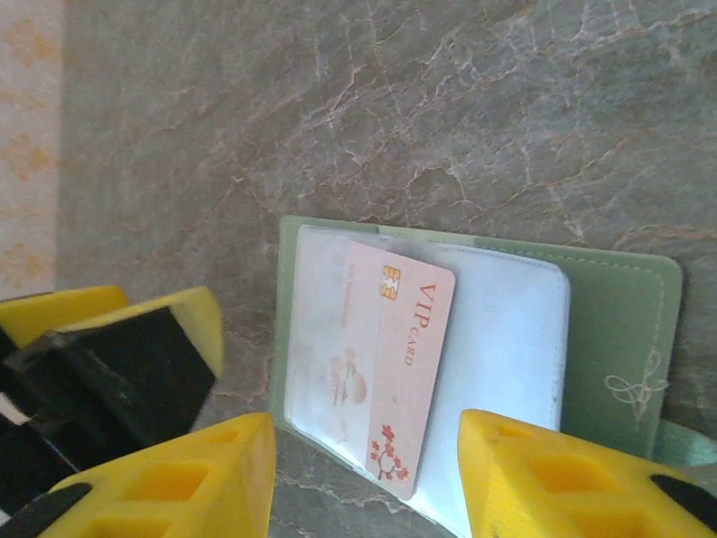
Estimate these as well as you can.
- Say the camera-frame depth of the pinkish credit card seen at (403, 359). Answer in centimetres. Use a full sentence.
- Seen from the camera, the pinkish credit card seen at (403, 359) lies at a depth of 15.9 centimetres.
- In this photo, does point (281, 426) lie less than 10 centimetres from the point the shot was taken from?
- no
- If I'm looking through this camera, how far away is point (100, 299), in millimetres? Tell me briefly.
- The distance from the camera to point (100, 299) is 248 millimetres.
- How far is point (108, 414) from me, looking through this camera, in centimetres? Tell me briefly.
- The camera sees point (108, 414) at a depth of 14.4 centimetres.
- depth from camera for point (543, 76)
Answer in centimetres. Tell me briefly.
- Point (543, 76) appears at a camera distance of 13.4 centimetres.
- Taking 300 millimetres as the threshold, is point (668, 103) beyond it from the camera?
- no
